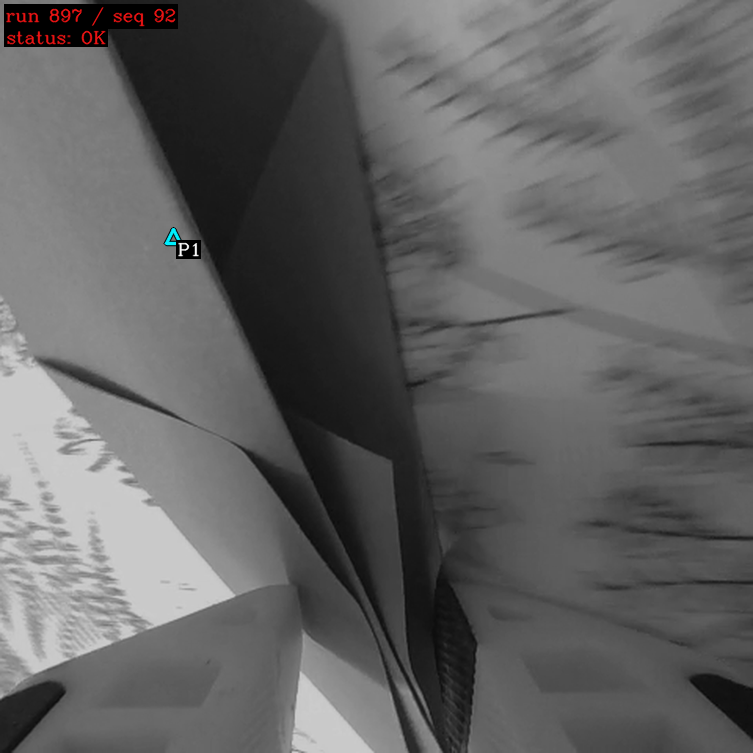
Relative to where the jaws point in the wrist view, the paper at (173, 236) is 6 centimeters up.
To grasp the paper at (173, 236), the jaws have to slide left.
